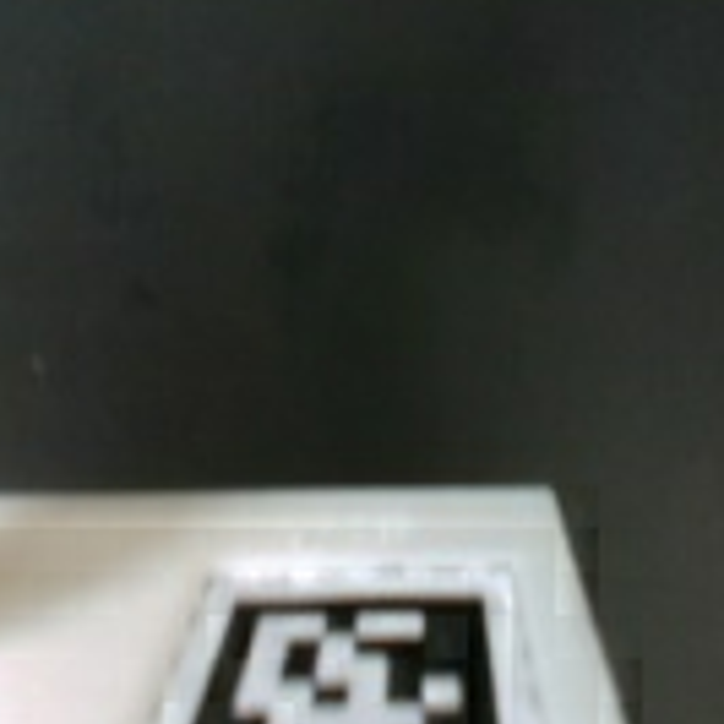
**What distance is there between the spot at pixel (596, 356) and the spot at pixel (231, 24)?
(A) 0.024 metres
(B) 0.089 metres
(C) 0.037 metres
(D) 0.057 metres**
(D) 0.057 metres

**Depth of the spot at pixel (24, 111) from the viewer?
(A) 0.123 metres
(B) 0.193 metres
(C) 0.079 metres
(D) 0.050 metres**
(A) 0.123 metres

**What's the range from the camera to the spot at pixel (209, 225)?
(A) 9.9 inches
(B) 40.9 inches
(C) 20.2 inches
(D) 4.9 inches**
(D) 4.9 inches

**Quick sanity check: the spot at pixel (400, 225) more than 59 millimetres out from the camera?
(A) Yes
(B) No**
(A) Yes

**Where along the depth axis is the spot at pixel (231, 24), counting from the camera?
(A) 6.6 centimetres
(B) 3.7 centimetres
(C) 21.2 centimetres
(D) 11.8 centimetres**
(D) 11.8 centimetres

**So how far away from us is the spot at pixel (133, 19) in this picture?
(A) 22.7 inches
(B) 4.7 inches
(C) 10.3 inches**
(B) 4.7 inches

